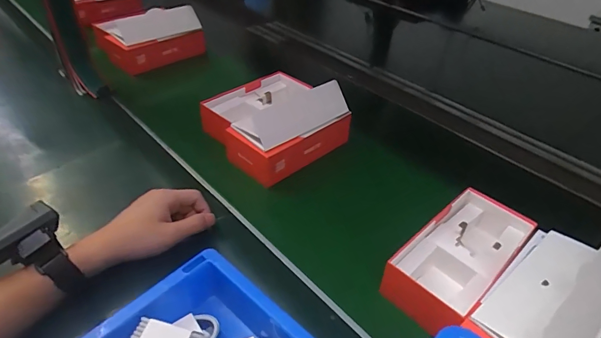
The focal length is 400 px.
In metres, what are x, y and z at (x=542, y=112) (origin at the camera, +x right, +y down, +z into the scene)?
(0.725, -0.170, 1.198)

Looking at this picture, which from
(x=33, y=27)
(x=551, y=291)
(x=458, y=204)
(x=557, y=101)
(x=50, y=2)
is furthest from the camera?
(x=557, y=101)

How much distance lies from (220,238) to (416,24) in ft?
3.618

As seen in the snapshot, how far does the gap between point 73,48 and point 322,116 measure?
57.3 centimetres

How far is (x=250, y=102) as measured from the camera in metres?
0.675

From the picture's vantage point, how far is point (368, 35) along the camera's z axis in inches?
56.80

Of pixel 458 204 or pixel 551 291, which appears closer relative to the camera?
pixel 551 291

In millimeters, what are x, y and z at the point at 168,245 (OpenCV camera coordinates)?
(-146, 85, 444)

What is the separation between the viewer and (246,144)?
1.805 ft

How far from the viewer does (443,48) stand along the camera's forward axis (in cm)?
134.4

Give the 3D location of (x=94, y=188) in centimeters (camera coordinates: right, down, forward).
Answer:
(-30.6, 2.9, 59.5)

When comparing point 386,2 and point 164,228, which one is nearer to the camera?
point 164,228

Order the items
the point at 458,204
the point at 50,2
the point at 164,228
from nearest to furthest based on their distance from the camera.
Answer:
the point at 164,228 → the point at 458,204 → the point at 50,2

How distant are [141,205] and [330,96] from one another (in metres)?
0.314

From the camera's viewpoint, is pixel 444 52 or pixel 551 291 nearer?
pixel 551 291

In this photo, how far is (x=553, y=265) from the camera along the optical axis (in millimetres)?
392

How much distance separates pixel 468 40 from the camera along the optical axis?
4.211 ft

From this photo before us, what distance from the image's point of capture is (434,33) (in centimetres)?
131.5

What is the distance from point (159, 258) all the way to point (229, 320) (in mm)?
112

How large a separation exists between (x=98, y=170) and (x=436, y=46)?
114.3cm

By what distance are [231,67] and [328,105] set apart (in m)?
0.417

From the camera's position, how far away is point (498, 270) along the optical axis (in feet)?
1.364

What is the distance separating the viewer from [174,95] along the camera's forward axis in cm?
90.6
